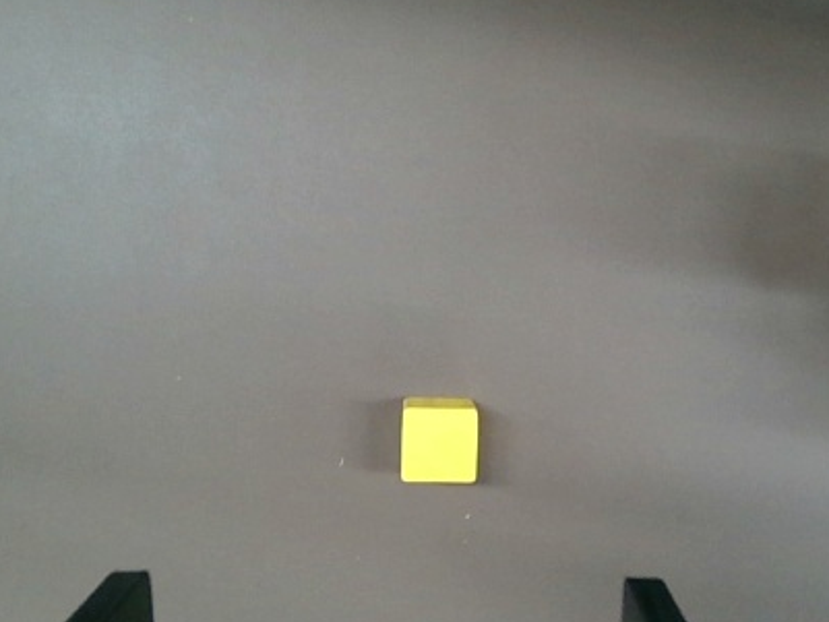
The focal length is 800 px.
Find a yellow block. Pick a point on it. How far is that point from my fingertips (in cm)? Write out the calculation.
Where the fingertips would meet: at (394, 598), depth ≈ 16.4 cm
Yellow block: at (439, 426), depth ≈ 52.6 cm
Ahead = object depth − fingertip depth = 52.6 − 16.4 = 36.2 cm
Right of the fingertips ≈ 0.5 cm
Down from the fingertips ≈ 1.9 cm
Total distance = √(ahead² + right² + down²) = √(36.2² + 0.5² + 1.9²) = 36.3 cm
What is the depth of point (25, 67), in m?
0.563
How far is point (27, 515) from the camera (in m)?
0.574
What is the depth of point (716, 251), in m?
0.575
